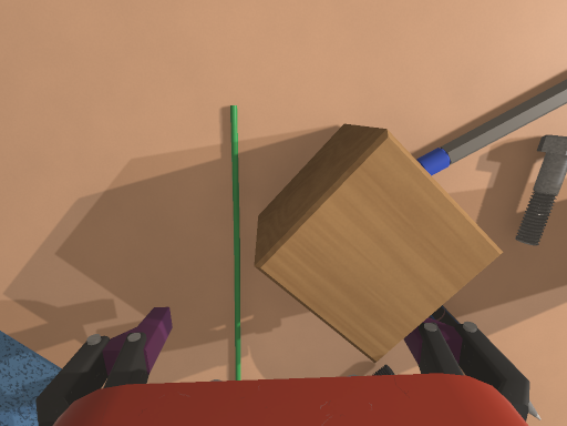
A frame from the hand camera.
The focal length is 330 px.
Depth order question: does the spot at pixel (208, 265) come after the block at (369, 240) going away from the camera?
Yes
What is the true 3D distance from the pencil at (495, 129) to the spot at pixel (482, 8), in cm? No need to be exact. Write numbers in words.
Five centimetres
The spot at pixel (436, 11) is how far from the camera, in cm? No need to be exact. Write numbers in words.
Fourteen centimetres
Give the depth of the spot at pixel (482, 8) relative to the camera. I need it in cm. No need to be exact. Write numbers in words.
Fourteen centimetres
Which one is more distant from the lens: the spot at pixel (301, 33) or the spot at pixel (263, 279)?
The spot at pixel (263, 279)
distance from the block at (369, 240) to the bolt at (544, 189), in cm? No need to be exact. Write numbers in words.
Eleven centimetres
